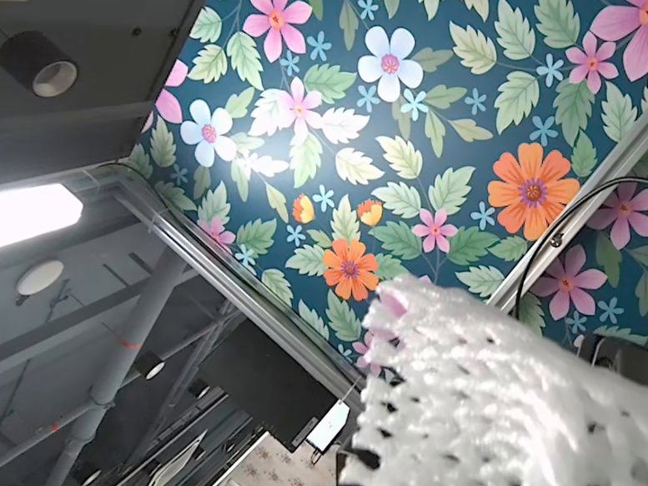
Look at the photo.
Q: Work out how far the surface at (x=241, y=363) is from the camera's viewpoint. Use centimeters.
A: 105 cm.
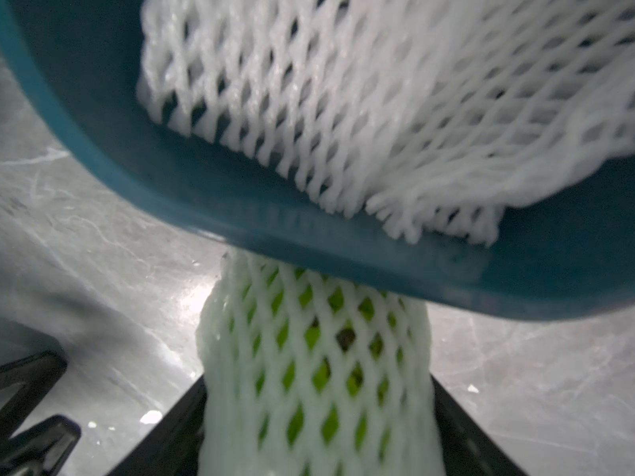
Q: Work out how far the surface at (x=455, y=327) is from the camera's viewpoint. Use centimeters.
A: 14 cm.
